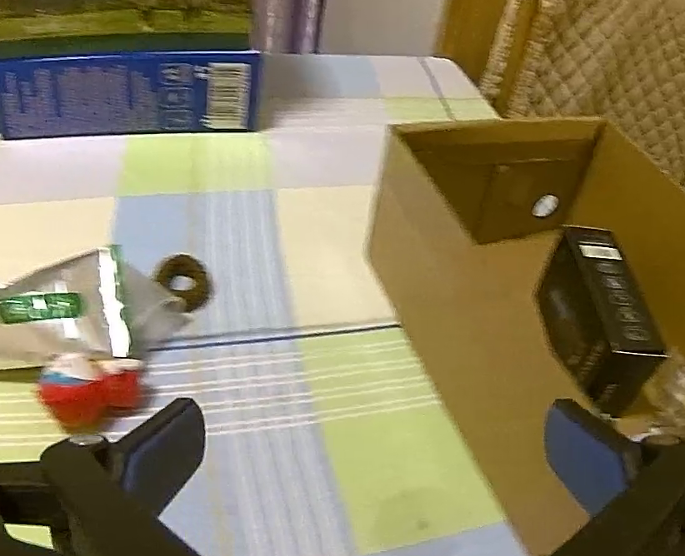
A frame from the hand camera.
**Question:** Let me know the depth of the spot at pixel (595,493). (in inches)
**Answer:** About 4in from the camera.

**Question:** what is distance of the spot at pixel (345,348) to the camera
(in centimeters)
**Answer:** It's 46cm away.

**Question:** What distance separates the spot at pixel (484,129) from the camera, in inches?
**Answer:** It's about 18in away.

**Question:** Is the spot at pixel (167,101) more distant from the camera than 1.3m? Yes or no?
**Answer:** no

